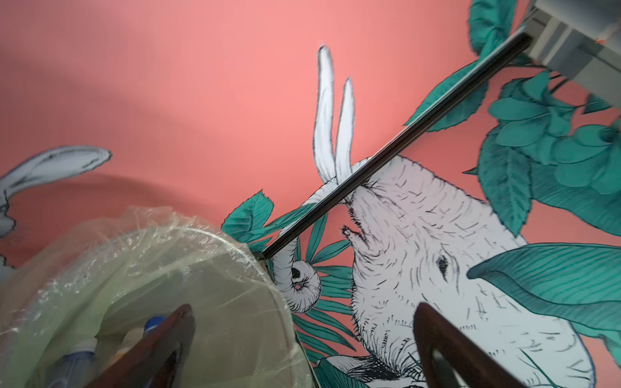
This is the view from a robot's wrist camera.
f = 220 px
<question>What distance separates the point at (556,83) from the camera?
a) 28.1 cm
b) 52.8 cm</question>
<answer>b</answer>
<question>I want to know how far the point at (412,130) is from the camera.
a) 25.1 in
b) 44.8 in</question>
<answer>a</answer>
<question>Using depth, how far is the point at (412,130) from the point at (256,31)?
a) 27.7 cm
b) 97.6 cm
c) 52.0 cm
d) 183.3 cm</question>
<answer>c</answer>
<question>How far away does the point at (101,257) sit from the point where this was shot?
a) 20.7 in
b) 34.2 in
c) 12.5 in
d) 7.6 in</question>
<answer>d</answer>
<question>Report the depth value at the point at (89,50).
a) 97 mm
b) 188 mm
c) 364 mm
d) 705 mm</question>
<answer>b</answer>
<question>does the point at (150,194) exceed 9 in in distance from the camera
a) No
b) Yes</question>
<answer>b</answer>
